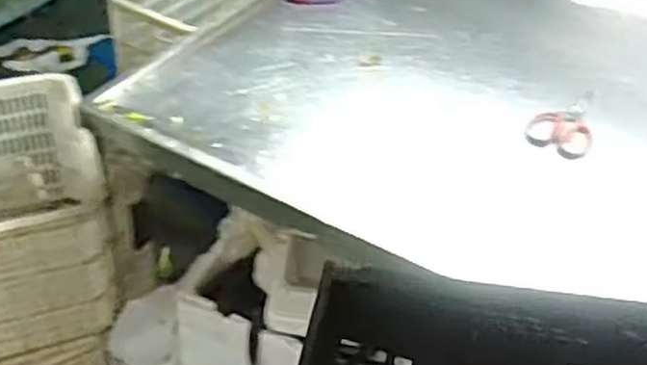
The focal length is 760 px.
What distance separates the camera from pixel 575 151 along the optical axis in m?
1.118

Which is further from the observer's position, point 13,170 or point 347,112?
point 13,170

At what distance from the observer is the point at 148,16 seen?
5.700ft

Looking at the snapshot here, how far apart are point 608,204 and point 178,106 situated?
645 mm

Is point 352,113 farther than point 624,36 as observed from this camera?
No

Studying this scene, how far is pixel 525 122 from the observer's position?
1.142 meters

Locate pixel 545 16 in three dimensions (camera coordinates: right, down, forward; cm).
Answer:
(43.3, -32.3, 146.3)

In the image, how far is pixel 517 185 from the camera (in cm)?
108.6

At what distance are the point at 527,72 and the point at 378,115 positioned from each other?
30.1 centimetres

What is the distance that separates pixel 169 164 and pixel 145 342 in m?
0.429

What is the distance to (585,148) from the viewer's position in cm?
112.6

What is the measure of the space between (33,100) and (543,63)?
96.9 centimetres

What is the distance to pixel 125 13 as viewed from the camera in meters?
1.702

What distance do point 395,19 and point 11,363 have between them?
914 millimetres

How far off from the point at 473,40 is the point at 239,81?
1.452 ft

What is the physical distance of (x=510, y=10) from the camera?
1.471 meters

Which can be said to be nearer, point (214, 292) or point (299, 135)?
point (299, 135)

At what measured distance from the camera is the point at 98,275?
1.323 meters

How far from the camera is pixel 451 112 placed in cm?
114.8

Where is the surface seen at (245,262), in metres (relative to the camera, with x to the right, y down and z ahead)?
(-0.139, 0.142, 1.357)

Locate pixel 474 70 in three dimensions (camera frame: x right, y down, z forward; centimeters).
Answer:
(25.1, -18.6, 125.1)

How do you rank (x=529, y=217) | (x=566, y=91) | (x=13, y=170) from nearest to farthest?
(x=529, y=217) → (x=566, y=91) → (x=13, y=170)

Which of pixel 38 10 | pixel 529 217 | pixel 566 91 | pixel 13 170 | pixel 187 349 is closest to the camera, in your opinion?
pixel 529 217
